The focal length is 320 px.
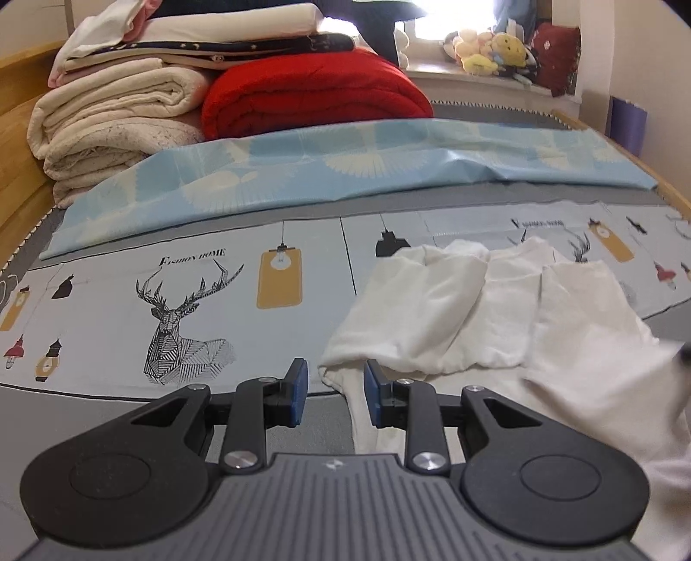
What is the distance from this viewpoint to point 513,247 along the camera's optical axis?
0.434 meters

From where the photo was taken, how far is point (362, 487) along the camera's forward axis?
53 millimetres

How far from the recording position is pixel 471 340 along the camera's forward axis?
33.3 centimetres

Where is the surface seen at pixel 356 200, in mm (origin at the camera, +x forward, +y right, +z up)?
(563, 35, 158)

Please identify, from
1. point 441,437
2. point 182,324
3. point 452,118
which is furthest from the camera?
point 452,118

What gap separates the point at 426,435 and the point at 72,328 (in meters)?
0.538

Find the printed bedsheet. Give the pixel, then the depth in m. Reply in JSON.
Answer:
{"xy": [173, 302], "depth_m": 0.407}

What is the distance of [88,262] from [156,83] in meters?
0.459

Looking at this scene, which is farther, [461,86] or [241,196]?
[461,86]

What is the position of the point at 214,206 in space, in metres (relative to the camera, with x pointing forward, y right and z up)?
(0.556, -0.228, 0.155)

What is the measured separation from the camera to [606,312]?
31.7 centimetres

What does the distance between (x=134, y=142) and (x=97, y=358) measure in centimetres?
53.1

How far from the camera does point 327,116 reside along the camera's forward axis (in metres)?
0.661

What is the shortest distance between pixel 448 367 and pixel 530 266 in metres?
0.217

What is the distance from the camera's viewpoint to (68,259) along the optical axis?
0.516 metres

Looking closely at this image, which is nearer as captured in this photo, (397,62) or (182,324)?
(182,324)

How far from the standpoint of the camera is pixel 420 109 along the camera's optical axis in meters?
0.673

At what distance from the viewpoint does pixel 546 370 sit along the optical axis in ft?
0.929
